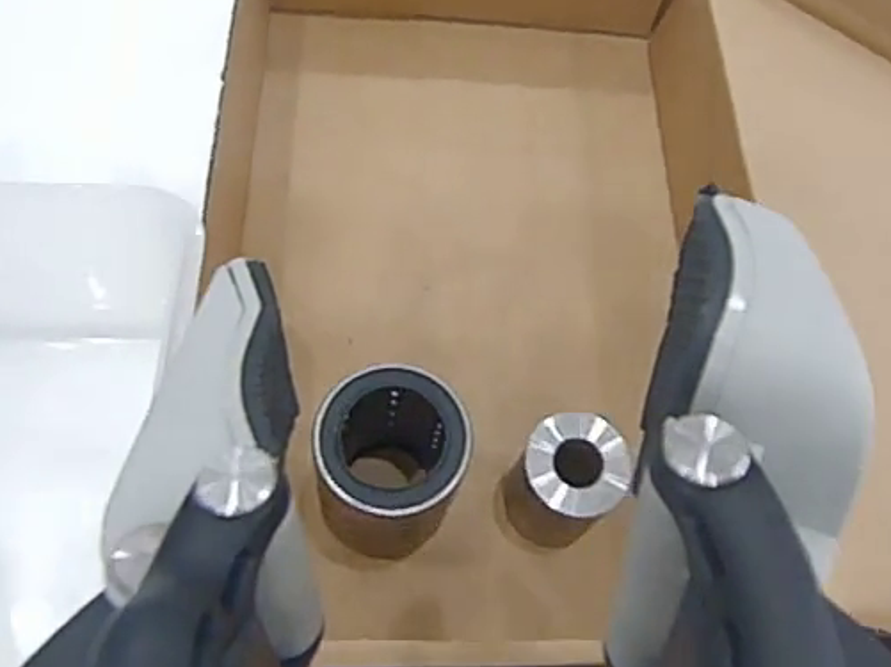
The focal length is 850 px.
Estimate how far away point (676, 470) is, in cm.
8.7
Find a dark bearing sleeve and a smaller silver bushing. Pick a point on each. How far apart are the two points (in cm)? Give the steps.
Dark bearing sleeve: pixel (392, 443), depth ~ 31.4 cm
Smaller silver bushing: pixel (569, 472), depth ~ 31.1 cm
Offset across the image ~ 6.6 cm
Depth offset = 31.4 - 31.1 = 0.3 cm
Distance = sqrt(offset across the image**2 + depth offset**2) = sqrt(6.6**2 + 0.3**2) = 6.6 cm
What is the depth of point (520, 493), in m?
0.31
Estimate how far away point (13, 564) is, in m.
0.31
